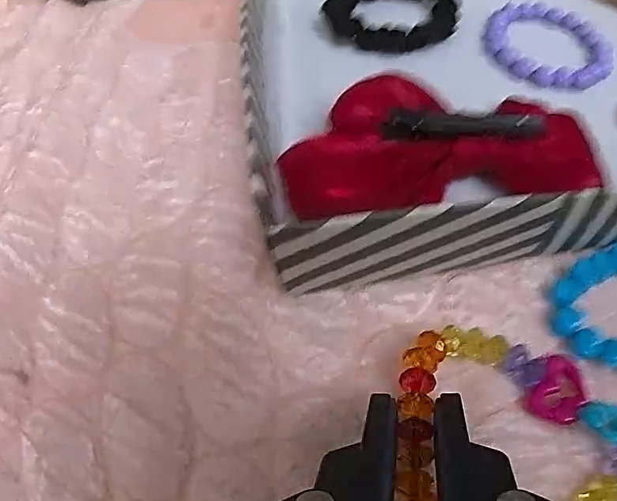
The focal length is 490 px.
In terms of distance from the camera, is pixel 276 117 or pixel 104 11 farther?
pixel 104 11

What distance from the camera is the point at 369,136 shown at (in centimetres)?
15.0

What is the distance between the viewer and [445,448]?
0.091 m

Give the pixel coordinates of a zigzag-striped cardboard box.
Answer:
(418,244)

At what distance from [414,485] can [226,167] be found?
13.0 cm

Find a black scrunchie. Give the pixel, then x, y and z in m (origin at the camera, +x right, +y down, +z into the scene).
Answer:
(390,14), at (0.036, -0.119, 0.222)

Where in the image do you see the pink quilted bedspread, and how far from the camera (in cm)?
[62,386], 13.6 cm

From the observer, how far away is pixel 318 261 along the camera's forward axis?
13.0 centimetres

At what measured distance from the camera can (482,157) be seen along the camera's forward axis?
0.149 m

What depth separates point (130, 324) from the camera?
149mm

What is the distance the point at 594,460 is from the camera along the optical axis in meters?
0.108

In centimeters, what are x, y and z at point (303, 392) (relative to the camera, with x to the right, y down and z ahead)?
(-0.2, 4.0, 13.3)

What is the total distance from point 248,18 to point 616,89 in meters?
0.165

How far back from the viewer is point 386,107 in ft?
0.508

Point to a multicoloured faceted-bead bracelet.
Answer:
(545,386)

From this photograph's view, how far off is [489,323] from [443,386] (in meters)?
0.025

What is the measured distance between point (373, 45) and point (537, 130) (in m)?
0.090

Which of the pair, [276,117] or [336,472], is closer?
[336,472]

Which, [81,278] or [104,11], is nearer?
[81,278]

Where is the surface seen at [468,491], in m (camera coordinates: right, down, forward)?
(0.028, 0.044, 0.078)

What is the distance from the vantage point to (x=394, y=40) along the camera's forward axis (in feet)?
0.660
